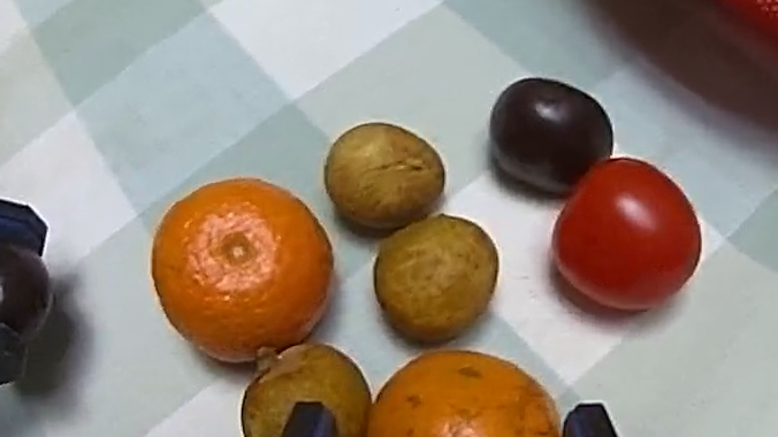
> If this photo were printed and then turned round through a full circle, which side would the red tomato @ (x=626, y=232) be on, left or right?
right
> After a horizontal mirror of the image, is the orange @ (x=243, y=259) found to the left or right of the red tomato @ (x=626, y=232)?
right
